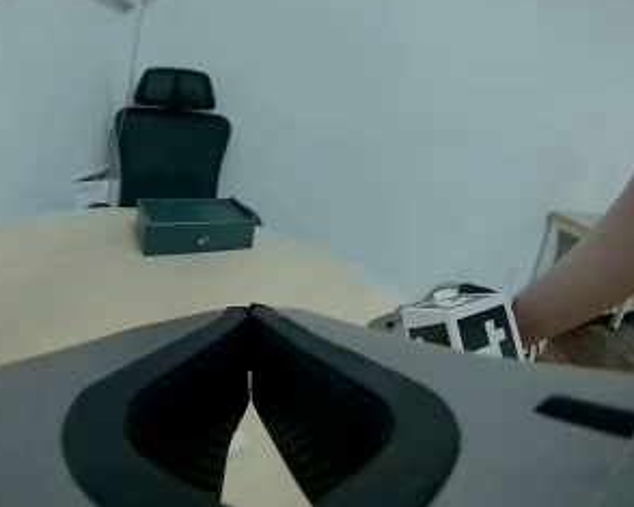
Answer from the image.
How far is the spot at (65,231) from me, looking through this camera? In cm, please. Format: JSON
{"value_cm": 58.6}
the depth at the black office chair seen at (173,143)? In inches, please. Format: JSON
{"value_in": 48.5}
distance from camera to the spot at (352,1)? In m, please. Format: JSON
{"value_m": 1.153}
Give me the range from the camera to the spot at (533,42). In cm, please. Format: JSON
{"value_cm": 130.1}
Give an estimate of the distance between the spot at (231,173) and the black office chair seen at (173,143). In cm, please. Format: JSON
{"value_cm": 30.9}
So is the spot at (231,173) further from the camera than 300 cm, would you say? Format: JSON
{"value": false}
